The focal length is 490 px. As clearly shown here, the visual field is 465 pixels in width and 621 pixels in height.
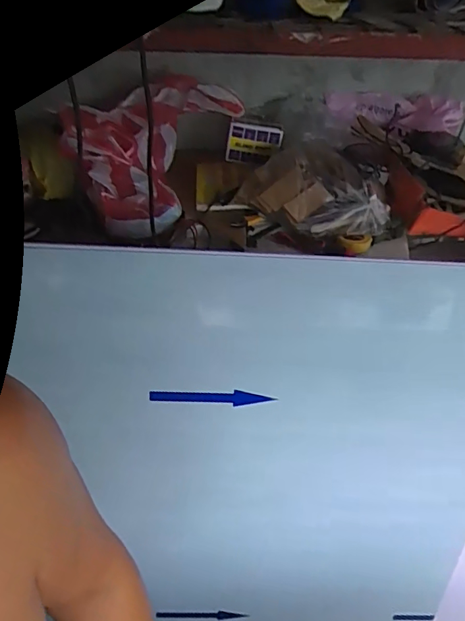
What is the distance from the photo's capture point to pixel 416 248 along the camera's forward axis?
2.978ft

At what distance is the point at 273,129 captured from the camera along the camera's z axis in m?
0.983

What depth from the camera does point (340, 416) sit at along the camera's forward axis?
3.051 feet

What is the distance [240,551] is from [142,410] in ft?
1.505

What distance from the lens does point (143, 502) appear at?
0.945 meters

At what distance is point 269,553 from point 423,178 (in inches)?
34.02

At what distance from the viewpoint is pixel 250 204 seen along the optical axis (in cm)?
85.7

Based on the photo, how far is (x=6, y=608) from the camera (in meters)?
0.245

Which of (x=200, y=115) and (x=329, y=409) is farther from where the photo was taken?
(x=200, y=115)

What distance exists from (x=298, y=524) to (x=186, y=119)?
3.003 ft

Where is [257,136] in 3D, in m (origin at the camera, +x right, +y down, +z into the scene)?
(0.051, -0.353, 0.995)

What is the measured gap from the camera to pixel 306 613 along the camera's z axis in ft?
4.011

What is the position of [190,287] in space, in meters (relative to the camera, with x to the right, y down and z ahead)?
(-0.064, -0.035, 0.751)

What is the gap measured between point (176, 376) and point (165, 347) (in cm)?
6.5

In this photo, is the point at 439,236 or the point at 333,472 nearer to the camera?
the point at 439,236

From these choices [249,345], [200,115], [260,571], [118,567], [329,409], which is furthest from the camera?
[260,571]

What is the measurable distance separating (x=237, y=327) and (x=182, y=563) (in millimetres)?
592

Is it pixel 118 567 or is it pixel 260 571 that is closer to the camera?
pixel 118 567

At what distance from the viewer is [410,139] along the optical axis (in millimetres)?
1020

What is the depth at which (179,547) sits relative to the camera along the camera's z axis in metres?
1.027

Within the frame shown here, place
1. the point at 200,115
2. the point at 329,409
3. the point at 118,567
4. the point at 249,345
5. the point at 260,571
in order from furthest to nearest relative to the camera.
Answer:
the point at 260,571
the point at 200,115
the point at 329,409
the point at 249,345
the point at 118,567

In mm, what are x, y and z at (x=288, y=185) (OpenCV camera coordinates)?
(96, -215, 846)

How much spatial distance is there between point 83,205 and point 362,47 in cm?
54.6
